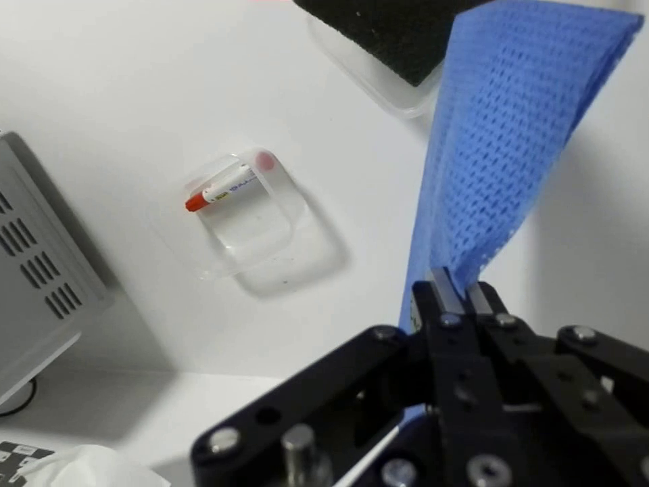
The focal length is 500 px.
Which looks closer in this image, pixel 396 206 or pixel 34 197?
pixel 396 206

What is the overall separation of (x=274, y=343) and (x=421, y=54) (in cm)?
44.9

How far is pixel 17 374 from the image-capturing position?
2.053 feet

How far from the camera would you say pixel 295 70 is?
45.7 centimetres

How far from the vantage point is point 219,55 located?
0.481m

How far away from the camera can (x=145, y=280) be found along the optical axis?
0.725m

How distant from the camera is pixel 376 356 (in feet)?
0.362

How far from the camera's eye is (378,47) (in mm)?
379

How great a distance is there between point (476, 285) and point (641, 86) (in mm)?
300

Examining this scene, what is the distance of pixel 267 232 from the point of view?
22.79 inches

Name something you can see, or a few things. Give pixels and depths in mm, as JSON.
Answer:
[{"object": "red-capped marker", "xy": [225, 191], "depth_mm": 545}]

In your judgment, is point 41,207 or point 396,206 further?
point 41,207

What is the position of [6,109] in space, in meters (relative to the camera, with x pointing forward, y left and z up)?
(0.645, 0.389, 0.164)

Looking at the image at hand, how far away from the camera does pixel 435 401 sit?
0.306 ft

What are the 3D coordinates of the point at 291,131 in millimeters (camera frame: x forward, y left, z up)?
(493, 32, 111)

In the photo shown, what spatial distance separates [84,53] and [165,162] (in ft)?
0.442

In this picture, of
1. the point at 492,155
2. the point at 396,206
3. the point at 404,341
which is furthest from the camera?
the point at 396,206

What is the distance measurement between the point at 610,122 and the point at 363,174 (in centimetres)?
22.0
